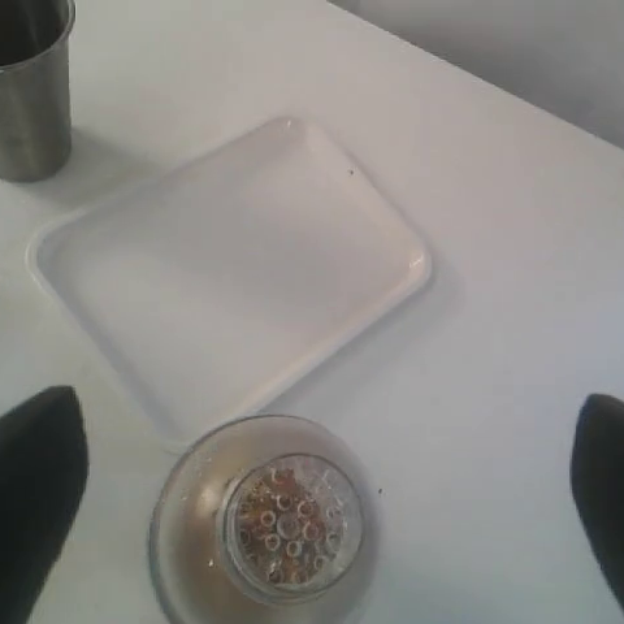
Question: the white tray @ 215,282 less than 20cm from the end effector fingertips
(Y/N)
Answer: N

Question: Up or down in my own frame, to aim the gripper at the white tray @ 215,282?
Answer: down

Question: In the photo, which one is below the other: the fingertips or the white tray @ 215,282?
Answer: the fingertips

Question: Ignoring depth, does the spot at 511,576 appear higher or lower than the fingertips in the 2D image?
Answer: lower

